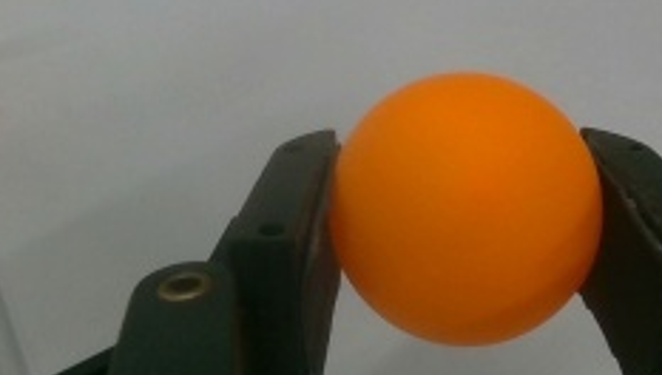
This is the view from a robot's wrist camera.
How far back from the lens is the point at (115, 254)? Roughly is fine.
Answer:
0.18 m
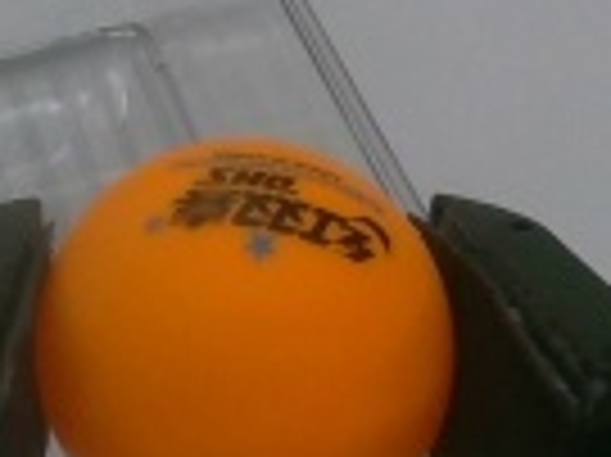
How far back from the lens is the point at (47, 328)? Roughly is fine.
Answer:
0.08 m
